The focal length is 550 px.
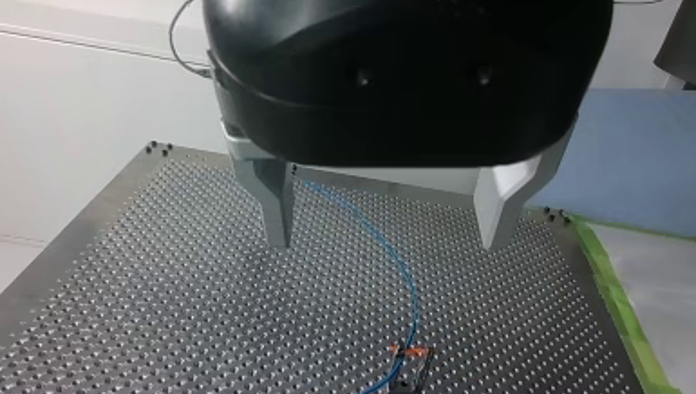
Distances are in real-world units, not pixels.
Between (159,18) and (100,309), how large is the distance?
1.130 m

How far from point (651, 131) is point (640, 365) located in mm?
777

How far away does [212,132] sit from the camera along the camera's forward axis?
1.559 metres

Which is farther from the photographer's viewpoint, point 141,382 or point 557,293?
point 557,293

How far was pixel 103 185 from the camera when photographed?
168.1 centimetres

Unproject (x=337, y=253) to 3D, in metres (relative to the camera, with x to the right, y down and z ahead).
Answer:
(-0.016, 0.086, 0.830)

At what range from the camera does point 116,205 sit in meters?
0.851

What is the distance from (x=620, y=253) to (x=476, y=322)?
39.2 cm

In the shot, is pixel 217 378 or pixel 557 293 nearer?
pixel 217 378

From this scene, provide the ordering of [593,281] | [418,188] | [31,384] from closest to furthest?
1. [31,384]
2. [593,281]
3. [418,188]

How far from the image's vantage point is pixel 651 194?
3.824 ft

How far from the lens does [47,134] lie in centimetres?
160.4

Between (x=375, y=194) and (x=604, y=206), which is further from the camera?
(x=604, y=206)

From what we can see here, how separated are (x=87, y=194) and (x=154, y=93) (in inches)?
17.10

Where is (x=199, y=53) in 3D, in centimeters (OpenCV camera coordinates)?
(-40.9, -39.6, 152.7)

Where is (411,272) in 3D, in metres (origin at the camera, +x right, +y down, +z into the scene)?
(0.095, 0.112, 0.819)

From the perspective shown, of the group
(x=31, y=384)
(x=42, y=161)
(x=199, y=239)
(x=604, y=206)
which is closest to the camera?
(x=31, y=384)

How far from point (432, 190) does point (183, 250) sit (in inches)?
19.85

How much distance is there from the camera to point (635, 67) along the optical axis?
149.4 centimetres

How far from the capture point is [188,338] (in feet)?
2.070

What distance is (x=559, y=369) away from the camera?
2.241 ft

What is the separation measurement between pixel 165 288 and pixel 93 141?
1073 millimetres

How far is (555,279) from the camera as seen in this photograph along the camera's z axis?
86.3cm
